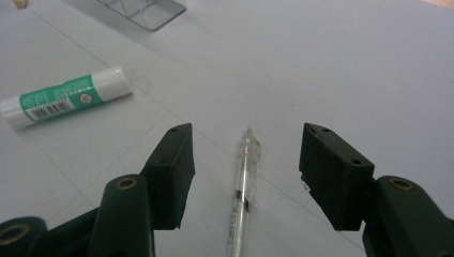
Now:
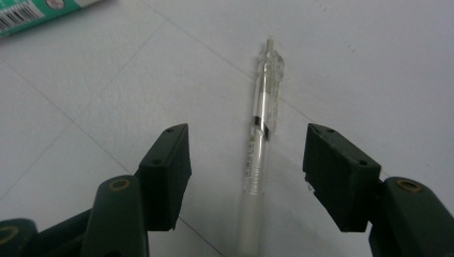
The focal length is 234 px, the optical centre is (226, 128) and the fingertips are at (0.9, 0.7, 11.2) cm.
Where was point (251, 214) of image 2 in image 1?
out of view
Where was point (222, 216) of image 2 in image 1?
out of view
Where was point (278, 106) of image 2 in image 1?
[257, 182]
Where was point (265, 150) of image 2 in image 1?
[245, 220]
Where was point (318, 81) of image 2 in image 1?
[290, 161]
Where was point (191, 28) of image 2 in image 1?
[187, 118]
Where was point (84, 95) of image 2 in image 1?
[94, 170]
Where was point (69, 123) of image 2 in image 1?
[77, 194]
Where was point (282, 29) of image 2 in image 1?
[259, 120]
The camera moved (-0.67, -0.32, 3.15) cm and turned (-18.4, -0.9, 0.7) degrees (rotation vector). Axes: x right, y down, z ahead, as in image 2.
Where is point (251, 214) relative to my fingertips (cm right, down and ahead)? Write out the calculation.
In image 1: out of view, so can't triangulate
Depth by eye ≈ 13.1 cm
Right of the camera = (x - centre x) * depth / focal length = (251 - 226) * 13.1 / 234 = 1.4 cm
Down from the camera = (y - centre y) * depth / focal length = (214 - 128) * 13.1 / 234 = 4.8 cm
From the fingertips = (right, down, depth) - fingertips = (1.4, 4.8, 13.1) - (0.9, 0.7, 11.2) = (0.5, 4.1, 1.9) cm
Is that point where the fingertips would close? no
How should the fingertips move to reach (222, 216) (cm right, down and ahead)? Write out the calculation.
In image 1: out of view, so can't triangulate
Depth by eye ≈ 13.5 cm
Right of the camera = (x - centre x) * depth / focal length = (222 - 226) * 13.5 / 234 = -0.2 cm
Down from the camera = (y - centre y) * depth / focal length = (216 - 128) * 13.5 / 234 = 5.1 cm
From the fingertips = (right, down, depth) - fingertips = (-0.2, 5.1, 13.5) - (0.9, 0.7, 11.2) = (-1.1, 4.4, 2.3) cm
Is that point where the fingertips would close? no
